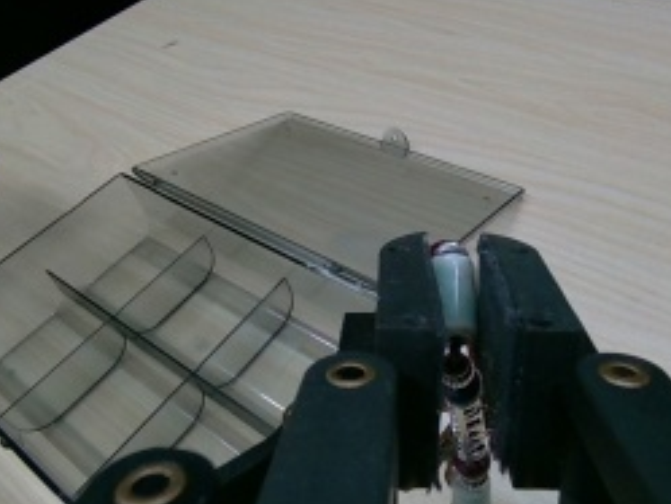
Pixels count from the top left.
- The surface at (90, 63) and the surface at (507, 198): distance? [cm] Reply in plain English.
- From the surface at (90, 63) to the surface at (507, 198) it is 40.6 centimetres.
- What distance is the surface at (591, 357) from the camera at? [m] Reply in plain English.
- From the viewpoint of this photo, the surface at (591, 357) is 0.071 metres away.
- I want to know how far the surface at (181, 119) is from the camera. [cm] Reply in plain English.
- Relative to the camera, the surface at (181, 119) sits at a depth of 44.4 centimetres.
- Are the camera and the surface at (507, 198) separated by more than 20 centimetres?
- yep
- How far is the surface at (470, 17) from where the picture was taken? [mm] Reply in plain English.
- The camera is separated from the surface at (470, 17) by 466 millimetres.
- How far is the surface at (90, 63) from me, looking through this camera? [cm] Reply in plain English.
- The surface at (90, 63) appears at a camera distance of 54.1 centimetres.
